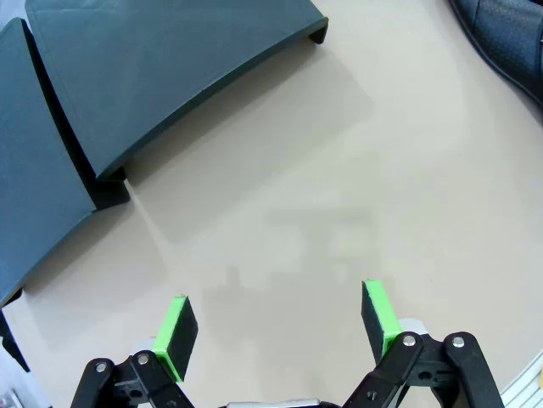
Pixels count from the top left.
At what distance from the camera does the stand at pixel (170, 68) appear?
20.2 cm
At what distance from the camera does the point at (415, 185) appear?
23.4 cm
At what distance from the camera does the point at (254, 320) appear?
24.3 cm
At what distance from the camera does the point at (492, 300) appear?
21.2 cm
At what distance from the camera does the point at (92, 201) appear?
20.9 cm
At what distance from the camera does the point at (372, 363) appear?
22.5 cm
